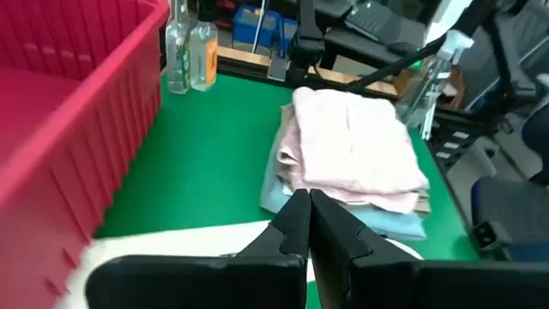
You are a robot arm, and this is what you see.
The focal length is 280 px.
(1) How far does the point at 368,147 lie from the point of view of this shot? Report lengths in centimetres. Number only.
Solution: 48.0
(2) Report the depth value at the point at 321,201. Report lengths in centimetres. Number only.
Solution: 9.5
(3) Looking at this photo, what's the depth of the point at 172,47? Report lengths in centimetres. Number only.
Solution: 60.2
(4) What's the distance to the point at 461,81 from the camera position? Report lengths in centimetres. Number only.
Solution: 132.5
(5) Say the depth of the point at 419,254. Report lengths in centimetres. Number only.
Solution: 48.4
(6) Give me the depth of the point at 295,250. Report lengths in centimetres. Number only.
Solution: 6.2
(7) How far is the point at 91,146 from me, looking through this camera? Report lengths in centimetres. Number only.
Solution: 31.9
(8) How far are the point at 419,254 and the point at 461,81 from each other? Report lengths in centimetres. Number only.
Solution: 118.2
